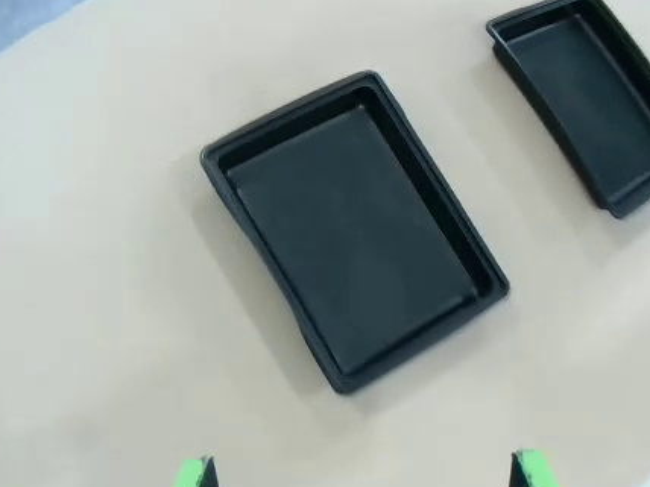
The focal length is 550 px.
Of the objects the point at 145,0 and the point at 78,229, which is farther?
the point at 145,0

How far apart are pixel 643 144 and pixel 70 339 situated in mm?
493

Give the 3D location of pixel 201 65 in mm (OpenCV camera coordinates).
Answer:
(-96, -138, 403)

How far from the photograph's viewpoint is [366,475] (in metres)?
0.350

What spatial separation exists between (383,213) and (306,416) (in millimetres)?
152

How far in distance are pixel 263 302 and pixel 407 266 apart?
0.104 m

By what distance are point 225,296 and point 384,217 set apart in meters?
0.125

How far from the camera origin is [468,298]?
0.378 meters

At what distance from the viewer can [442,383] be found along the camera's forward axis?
36.9cm

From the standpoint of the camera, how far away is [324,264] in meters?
0.377

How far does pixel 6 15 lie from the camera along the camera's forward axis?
133.7 cm

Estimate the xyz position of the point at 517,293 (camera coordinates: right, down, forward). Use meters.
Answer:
(0.142, 0.036, 0.388)

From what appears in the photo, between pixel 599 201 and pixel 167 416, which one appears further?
pixel 599 201

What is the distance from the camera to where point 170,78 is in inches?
15.69

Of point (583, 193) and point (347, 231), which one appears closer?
point (347, 231)

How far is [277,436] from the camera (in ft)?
1.148

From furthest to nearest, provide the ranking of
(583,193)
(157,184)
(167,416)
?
(583,193) → (157,184) → (167,416)

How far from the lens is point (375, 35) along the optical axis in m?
0.423

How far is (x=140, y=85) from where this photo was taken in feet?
1.295

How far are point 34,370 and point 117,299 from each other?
0.081 metres

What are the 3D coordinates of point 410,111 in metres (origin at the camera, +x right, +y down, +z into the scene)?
(0.065, -0.103, 0.412)

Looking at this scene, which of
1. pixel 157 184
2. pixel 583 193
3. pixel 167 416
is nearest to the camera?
pixel 167 416

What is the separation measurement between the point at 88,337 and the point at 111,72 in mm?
203
